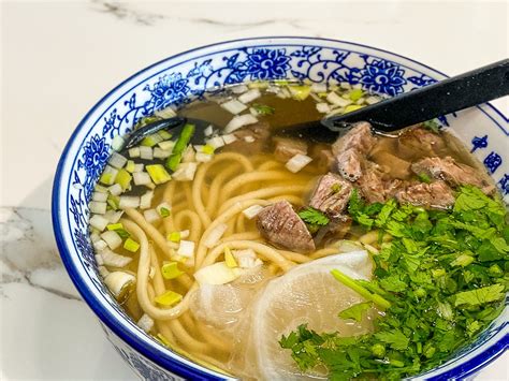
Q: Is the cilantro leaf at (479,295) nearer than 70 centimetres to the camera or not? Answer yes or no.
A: yes
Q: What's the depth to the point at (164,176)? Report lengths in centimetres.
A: 45.5
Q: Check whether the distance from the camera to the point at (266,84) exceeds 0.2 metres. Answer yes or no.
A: yes
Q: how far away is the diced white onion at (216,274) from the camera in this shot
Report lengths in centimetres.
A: 41.0
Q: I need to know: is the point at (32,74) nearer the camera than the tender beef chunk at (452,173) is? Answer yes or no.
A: no
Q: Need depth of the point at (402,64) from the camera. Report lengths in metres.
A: 0.478
